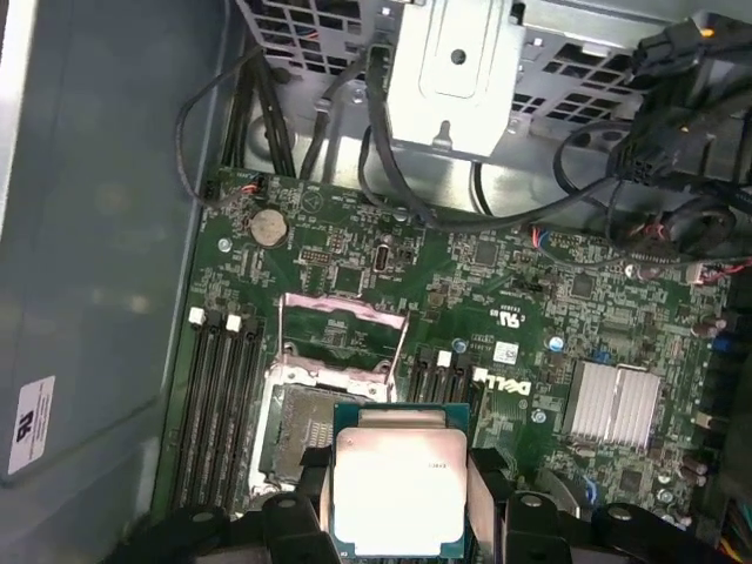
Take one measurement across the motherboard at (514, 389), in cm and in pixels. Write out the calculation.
True size ≈ 30.7 cm
Endpoints: (180, 339), (697, 417)
Size in the image = √((697 − 180)² + (417 − 339)²) = 523 px
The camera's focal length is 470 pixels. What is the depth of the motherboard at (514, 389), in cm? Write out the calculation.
Distance = focal length × true size / size in the image = 470 × 30.7 / 523 = 27.6 cm
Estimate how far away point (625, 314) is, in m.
0.270
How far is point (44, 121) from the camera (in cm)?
12.7
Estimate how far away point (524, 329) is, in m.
0.270
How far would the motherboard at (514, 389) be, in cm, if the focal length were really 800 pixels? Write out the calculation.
Distance = focal length × true size / size in the image = 800 × 30.7 / 523 = 47.0 cm
